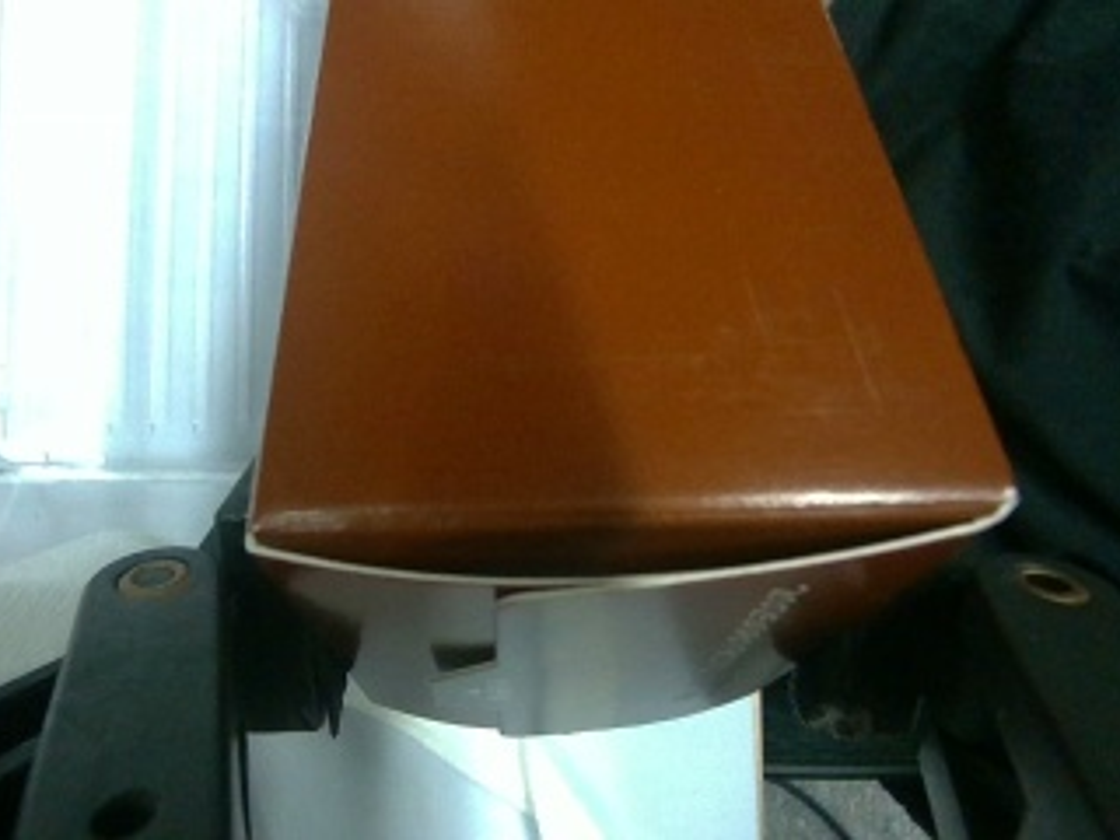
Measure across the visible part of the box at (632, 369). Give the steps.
Real size ≈ 6.4 cm
Edge pixels: (274, 369), (971, 369)
Apparent size = 971 - 274 = 697 px
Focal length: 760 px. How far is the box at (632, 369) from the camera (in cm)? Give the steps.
Depth = focal length * real size / apparent size = 760 * 6.4 / 697 = 7.0 cm
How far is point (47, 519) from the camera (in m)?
0.19
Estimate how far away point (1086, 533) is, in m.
0.27
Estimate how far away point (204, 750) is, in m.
0.05
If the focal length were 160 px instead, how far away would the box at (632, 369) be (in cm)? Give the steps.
Depth = focal length * real size / apparent size = 160 * 6.4 / 697 = 1.5 cm
